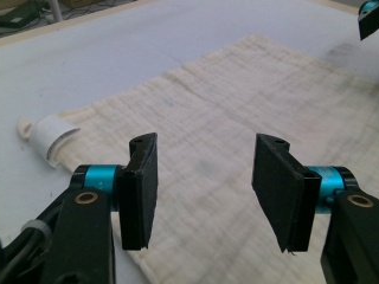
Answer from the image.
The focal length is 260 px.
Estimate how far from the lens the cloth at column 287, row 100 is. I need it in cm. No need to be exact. 26cm
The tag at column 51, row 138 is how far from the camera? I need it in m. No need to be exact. 0.19m
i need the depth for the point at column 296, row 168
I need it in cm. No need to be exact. 8cm
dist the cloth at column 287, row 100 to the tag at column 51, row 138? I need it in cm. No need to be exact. 22cm
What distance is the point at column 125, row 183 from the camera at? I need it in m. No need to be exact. 0.07m
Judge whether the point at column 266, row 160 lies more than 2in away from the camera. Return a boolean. true
